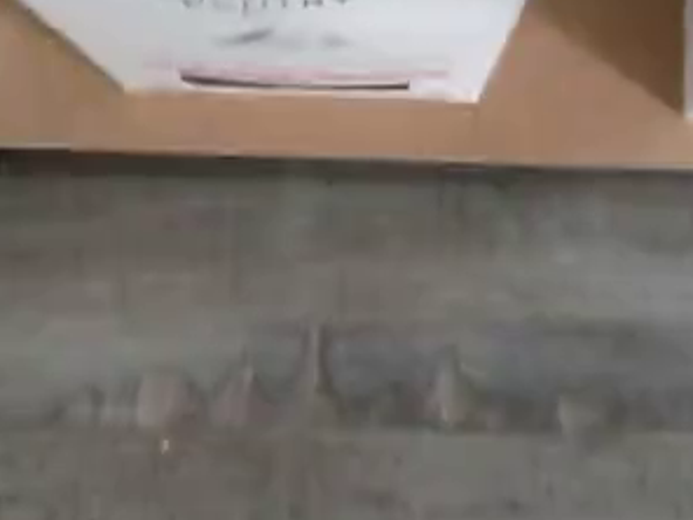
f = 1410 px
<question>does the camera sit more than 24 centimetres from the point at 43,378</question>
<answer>Yes.</answer>
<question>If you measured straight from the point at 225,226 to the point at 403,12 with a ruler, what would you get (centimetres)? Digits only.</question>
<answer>22.5</answer>
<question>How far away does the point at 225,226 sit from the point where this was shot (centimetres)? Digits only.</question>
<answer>54.1</answer>
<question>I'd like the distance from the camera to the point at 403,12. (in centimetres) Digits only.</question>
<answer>33.0</answer>
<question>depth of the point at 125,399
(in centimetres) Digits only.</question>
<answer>53.6</answer>
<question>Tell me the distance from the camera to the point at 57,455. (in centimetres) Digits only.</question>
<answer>53.5</answer>
